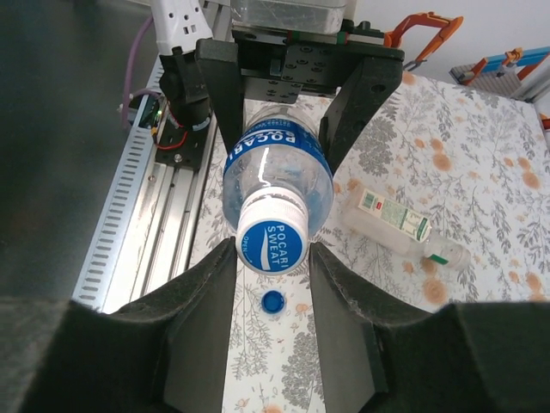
The left-right offset of the white-and-green bottle at column 400, row 225 with respect to the end effector is 183 millimetres right.
Depth-wise, along the approach, the white-and-green bottle at column 400, row 225 lies in front of the fingers by 218 millimetres.
I need to move sideways to line up with the blue-labelled bottle at column 277, row 168, and the move is 2 millimetres right.
The forward distance from the fingertips along the approach axis to the blue-labelled bottle at column 277, row 168 is 39 millimetres.
In the pointing direction, the distance still to close between the jaws and the loose blue cap is 119 millimetres.
